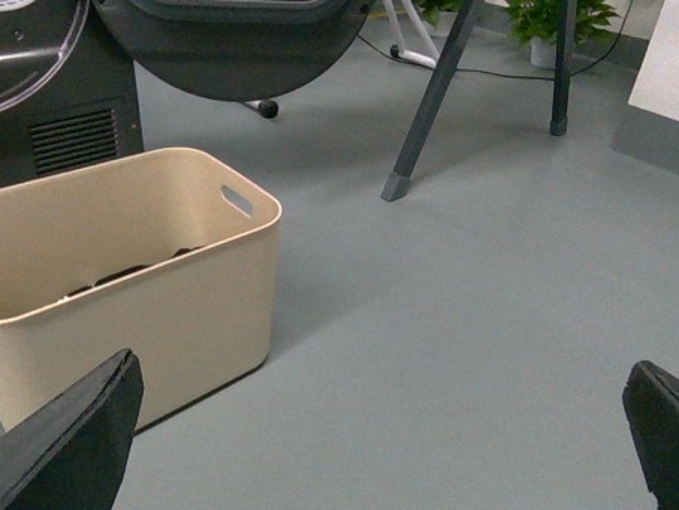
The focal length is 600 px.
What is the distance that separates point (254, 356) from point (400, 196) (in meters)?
0.64

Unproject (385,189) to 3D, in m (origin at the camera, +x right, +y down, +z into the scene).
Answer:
(0.101, -0.146, 1.333)

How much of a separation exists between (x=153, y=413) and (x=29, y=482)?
715 millimetres

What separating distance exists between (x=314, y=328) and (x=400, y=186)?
516mm

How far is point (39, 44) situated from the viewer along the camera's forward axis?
0.99m

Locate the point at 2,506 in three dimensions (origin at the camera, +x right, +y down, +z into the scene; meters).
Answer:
(-0.037, 0.027, 0.063)

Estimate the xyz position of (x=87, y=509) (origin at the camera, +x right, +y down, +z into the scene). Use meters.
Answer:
(-0.035, 0.036, 0.082)

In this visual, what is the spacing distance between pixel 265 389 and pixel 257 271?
16.6 cm

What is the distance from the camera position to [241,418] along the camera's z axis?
2.452 ft

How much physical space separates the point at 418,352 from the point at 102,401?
2.717ft

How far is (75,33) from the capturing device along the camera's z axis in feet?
3.34

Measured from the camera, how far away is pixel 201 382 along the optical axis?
0.77 m

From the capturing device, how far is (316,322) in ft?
3.03

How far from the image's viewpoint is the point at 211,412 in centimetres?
74.9

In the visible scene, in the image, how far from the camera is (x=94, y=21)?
3.378 feet

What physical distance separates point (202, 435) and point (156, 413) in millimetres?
69

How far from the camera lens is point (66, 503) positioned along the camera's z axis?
2.97 inches

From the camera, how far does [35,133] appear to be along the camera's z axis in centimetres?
104.2
